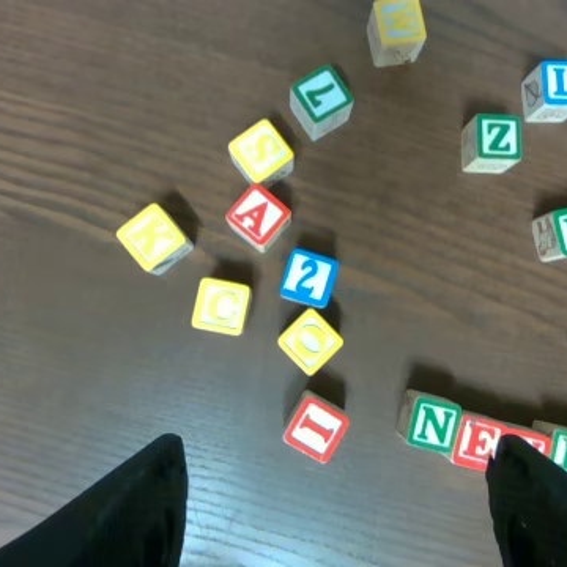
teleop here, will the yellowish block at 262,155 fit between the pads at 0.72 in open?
No.
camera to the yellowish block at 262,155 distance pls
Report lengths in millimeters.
The camera is 312 mm from the yellowish block at 262,155.
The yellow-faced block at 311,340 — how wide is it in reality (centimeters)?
My estimate is 3.0 cm.
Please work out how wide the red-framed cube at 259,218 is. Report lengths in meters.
Roughly 0.030 m.
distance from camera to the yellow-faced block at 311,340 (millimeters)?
Its depth is about 307 mm.
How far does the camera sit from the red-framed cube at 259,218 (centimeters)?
Somewhere near 30.9 cm.
